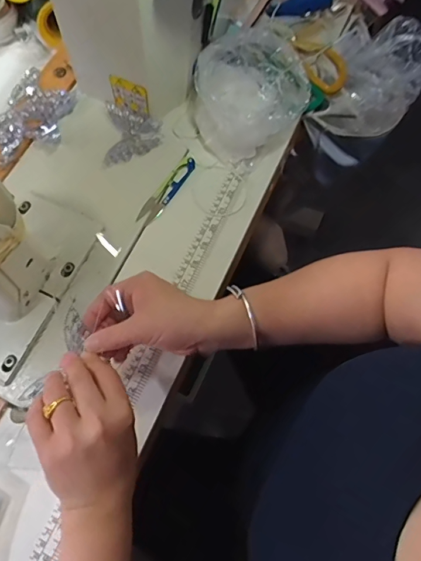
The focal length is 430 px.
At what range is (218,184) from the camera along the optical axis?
525 mm

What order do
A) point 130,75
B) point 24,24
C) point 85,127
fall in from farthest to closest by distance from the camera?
point 24,24 → point 85,127 → point 130,75

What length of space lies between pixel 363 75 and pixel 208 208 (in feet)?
0.98

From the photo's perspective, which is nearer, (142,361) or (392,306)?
(392,306)

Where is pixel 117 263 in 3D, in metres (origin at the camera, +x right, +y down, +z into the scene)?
(-0.104, -0.019, 0.485)

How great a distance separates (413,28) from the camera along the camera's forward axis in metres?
0.52

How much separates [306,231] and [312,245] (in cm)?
9.2

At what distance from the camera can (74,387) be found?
1.116ft

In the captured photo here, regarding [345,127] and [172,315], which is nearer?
[172,315]

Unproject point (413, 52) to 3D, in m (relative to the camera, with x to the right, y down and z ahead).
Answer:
(0.256, -0.288, 0.538)

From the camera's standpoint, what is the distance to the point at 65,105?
0.55 meters

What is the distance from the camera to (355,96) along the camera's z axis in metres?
0.59

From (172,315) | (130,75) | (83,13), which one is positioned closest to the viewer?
(172,315)

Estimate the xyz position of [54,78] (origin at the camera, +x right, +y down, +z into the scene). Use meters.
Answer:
(-0.211, -0.272, 0.576)

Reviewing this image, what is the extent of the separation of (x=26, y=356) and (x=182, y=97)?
0.37 m

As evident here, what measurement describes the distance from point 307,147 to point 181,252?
0.867 feet

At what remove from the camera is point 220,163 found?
0.53m

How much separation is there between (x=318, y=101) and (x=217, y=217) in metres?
0.21

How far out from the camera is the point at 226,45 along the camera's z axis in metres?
0.49

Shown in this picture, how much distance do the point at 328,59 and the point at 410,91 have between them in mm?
126

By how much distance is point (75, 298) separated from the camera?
47.5cm

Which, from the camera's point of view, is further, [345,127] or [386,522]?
[345,127]

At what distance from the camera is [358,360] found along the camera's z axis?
1.177ft
